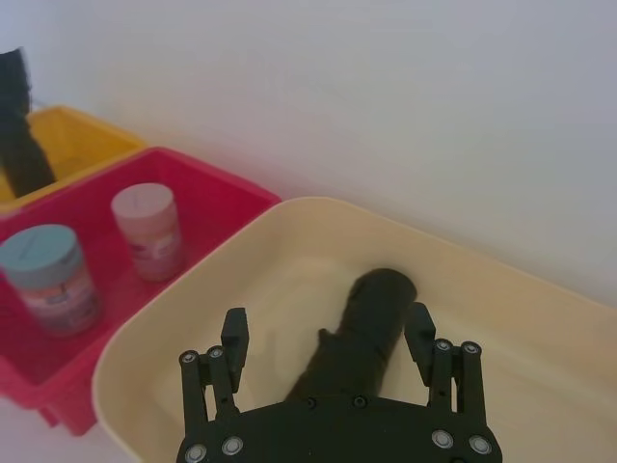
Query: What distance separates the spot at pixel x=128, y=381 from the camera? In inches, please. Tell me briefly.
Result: Estimated at 9.1 in.
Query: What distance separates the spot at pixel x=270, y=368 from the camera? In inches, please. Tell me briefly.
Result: Estimated at 12.0 in.
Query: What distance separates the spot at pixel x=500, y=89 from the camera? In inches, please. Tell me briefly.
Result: Estimated at 10.9 in.
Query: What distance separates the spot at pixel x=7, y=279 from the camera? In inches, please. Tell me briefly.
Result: Estimated at 10.4 in.
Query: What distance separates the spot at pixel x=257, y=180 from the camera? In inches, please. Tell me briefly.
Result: Estimated at 17.9 in.
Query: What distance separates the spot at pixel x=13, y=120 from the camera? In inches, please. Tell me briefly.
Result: Estimated at 14.8 in.
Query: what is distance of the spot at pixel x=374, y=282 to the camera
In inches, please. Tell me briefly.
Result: Approximately 13.2 in.
